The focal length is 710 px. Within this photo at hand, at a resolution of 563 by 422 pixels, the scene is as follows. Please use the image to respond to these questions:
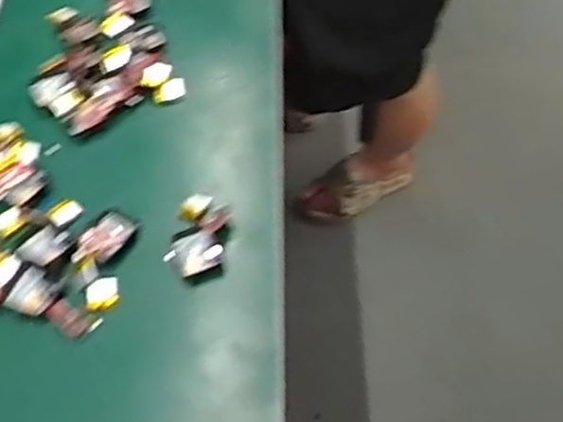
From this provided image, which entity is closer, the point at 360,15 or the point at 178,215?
the point at 178,215

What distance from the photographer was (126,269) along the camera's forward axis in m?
0.556

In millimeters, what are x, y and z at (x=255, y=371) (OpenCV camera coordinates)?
(-19, 117, 512)

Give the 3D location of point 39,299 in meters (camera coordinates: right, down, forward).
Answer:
(-0.186, 0.068, 0.542)

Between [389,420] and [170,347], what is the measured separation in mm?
891

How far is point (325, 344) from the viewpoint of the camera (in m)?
1.240

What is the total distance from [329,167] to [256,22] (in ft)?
2.127

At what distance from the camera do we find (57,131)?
2.067 ft

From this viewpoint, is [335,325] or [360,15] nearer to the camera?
[360,15]

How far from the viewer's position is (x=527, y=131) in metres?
1.717

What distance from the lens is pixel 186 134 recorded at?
0.625 meters

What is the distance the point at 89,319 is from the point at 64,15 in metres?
0.343

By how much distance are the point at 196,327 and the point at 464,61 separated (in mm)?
1323

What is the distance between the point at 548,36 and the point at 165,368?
1448 mm

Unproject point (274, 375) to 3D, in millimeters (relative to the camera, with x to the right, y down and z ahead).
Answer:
(-5, 118, 509)

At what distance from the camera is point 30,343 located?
20.53 inches

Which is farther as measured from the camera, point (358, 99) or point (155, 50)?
point (358, 99)

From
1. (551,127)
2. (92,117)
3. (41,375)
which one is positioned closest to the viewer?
(41,375)

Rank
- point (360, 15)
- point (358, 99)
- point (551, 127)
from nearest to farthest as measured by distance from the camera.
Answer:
point (360, 15) → point (358, 99) → point (551, 127)

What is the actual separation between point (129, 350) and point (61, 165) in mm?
187

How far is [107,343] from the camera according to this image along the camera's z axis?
52.6 centimetres

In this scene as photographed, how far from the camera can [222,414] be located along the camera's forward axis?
1.643 feet

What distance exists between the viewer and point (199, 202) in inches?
23.06
